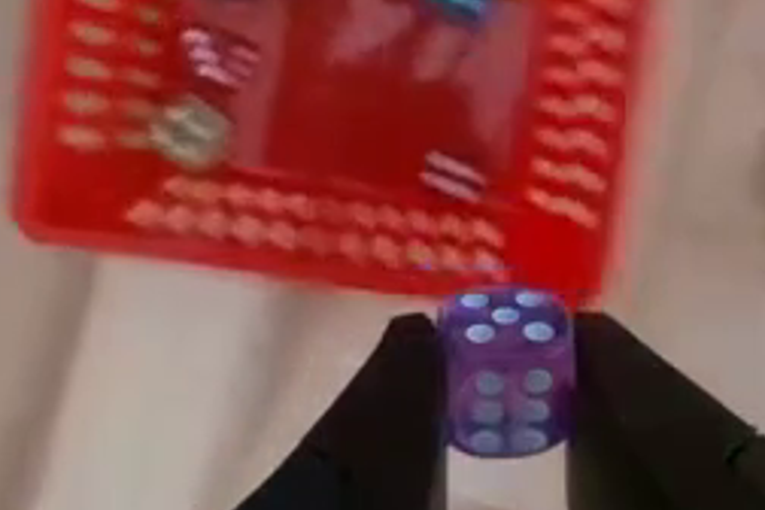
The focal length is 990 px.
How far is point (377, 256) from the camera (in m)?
0.194
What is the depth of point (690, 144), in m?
0.237
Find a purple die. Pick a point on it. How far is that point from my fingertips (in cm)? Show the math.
Where the fingertips would meet: pixel (498, 353), depth ≈ 10.9 cm
Purple die: pixel (508, 377), depth ≈ 9.4 cm
Forward = object depth − fingertip depth = 9.4 − 10.9 = -1.5 cm
Right of the fingertips ≈ 0.0 cm
Down from the fingertips ≈ 0.0 cm
Straight-line distance = √(forward² + right² + down²) = √((-1.5)² + 0.0² + 0.0²) = 1.5 cm
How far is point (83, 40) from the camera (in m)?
0.195
